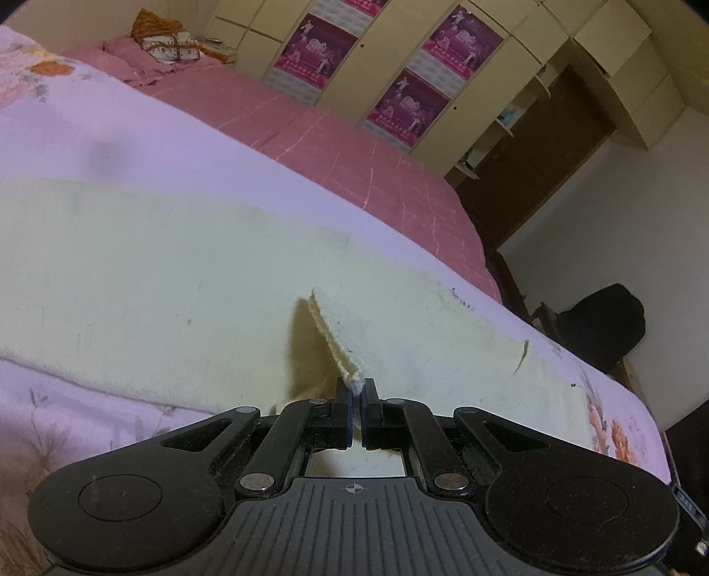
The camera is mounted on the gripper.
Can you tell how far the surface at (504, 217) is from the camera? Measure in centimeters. The surface at (504, 217) sits about 287.4cm away.
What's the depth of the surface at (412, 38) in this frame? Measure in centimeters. 152.3cm, roughly.
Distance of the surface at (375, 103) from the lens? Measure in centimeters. The depth is 188.8cm.
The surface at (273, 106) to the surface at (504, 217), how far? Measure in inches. About 95.8in.
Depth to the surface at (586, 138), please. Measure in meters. About 2.119m from the camera.
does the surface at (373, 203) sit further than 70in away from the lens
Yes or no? no
